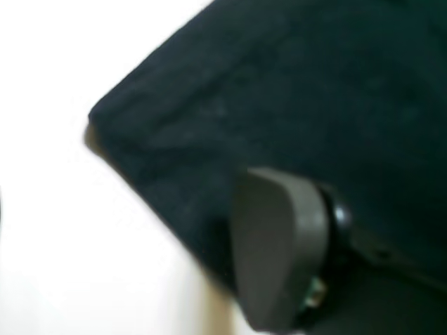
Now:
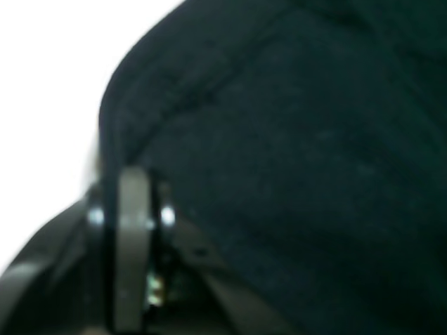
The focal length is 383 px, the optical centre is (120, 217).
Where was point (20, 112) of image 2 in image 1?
[95, 61]
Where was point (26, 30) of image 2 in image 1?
out of view
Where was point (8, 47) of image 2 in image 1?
[85, 7]
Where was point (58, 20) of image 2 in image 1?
out of view
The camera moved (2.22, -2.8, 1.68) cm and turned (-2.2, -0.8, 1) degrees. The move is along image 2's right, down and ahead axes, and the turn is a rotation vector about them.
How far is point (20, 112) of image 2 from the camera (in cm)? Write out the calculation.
Match in image 1: (95, 61)
Lens distortion: small
Corrected for the turn = (95, 61) rotated by (2.2, 0.8, -1) degrees = (97, 44)
Shift in x = 97 − 20 = 77 px
Pixels from centre = 97 − 120 = -23 px
Depth = (focal length × move right − pixels from centre × move ahead) / shift = (383 × 2.22 − (-23) × 1.68) / 77 = (850.26 − (-38.64)) / 77 = 888.9 / 77 = 11.5 cm
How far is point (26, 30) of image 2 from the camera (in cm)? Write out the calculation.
Match in image 1: out of view, so can't triangulate
Estimated depth ≈ 11.9 cm
